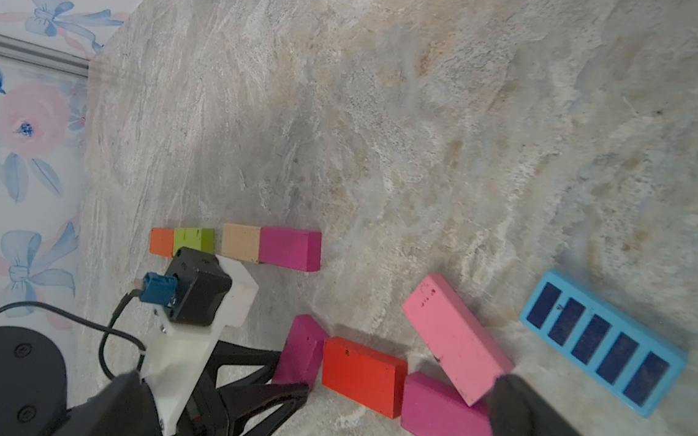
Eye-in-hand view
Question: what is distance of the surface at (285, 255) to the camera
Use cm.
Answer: Maybe 33.8 cm.

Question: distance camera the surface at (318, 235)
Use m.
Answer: About 0.330 m from the camera.

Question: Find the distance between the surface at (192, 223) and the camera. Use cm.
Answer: The camera is 46.7 cm from the surface at (192, 223).

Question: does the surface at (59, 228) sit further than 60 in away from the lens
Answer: no

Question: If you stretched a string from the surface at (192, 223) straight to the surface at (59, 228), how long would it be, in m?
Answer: Roughly 0.488 m.

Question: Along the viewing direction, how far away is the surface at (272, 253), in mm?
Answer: Depth: 350 mm.

